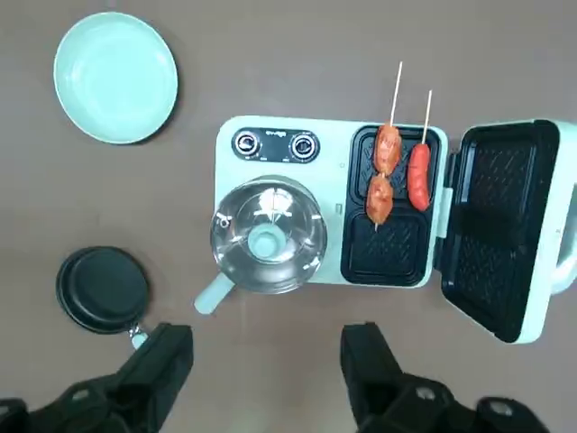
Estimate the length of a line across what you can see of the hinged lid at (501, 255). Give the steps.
True size ≈ 25.6 cm
Edges: (493, 332), (517, 122)
Size in the image = sqrt((517 - 493)^2 + (332 - 122)^2) = 211 px
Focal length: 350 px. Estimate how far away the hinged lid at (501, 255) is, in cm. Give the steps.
Depth = focal length * true size / size in the image = 350 * 25.6 / 211 = 42.5 cm
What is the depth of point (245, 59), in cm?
56.5
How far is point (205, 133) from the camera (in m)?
0.588
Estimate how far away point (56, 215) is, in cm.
61.7
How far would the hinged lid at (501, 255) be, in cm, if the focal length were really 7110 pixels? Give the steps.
Depth = focal length * true size / size in the image = 7110 * 25.6 / 211 = 862.6 cm
